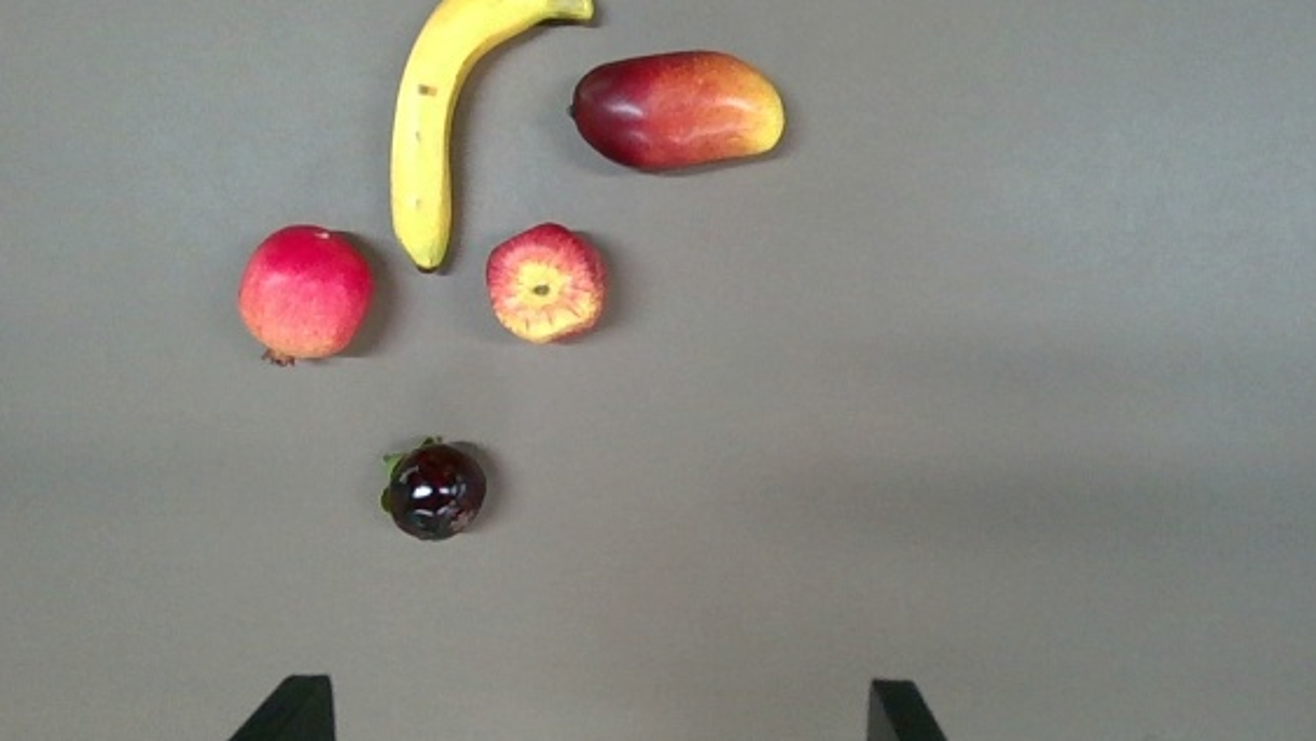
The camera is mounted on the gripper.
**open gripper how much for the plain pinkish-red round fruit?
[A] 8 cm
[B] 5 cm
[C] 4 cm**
A

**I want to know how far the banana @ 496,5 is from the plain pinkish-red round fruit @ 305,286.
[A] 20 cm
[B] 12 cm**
A

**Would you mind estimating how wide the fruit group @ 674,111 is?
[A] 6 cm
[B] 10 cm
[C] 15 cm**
A

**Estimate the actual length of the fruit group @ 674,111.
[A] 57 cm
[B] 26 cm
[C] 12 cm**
C

